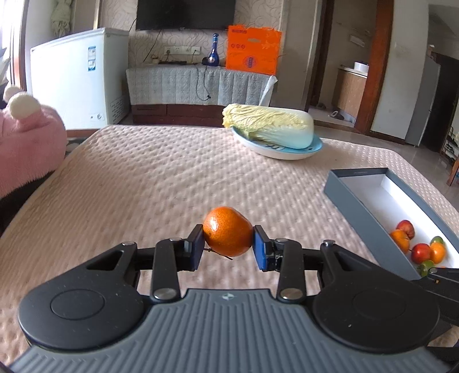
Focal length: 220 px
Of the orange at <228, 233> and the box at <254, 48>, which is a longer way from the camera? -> the box
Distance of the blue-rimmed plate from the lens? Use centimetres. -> about 37.9cm
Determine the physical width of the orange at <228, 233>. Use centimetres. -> about 3.6cm
